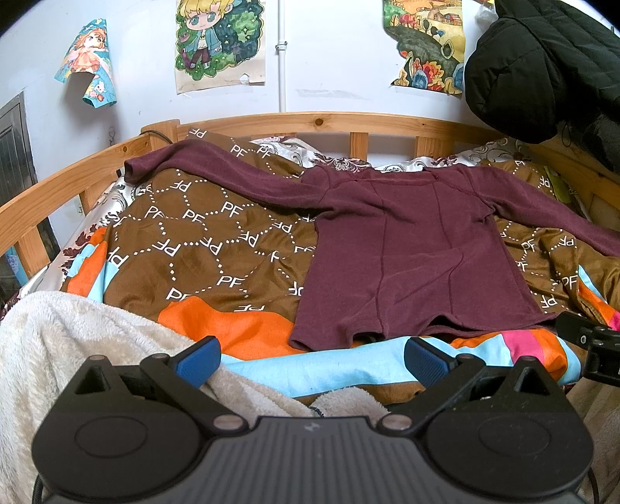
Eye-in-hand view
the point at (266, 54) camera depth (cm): 59.1
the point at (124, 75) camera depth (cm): 55.7
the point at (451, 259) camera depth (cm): 37.9
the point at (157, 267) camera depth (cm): 30.5
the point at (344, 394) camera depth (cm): 15.4
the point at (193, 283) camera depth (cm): 33.4
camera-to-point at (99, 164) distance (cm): 41.3
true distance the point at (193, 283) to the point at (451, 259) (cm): 34.8
